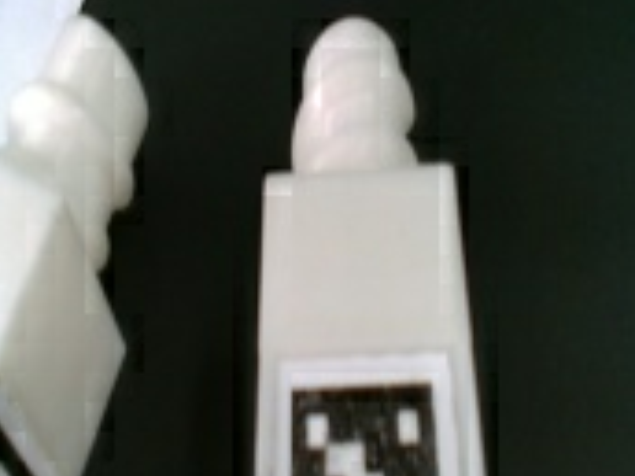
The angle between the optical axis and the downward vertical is 35°.
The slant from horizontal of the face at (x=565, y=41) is 0°.
